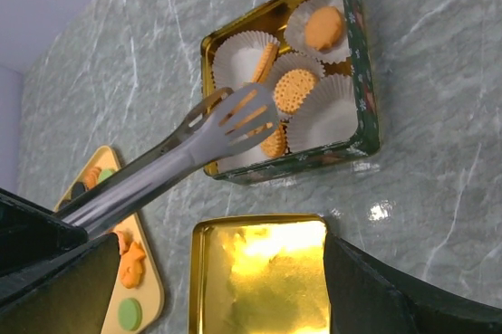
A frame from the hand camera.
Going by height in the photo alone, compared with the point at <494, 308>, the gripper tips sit higher.
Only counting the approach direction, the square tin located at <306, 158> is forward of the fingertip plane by 15 cm.
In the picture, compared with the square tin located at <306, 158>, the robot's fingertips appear lower.
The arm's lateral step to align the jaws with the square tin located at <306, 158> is 7 cm right.
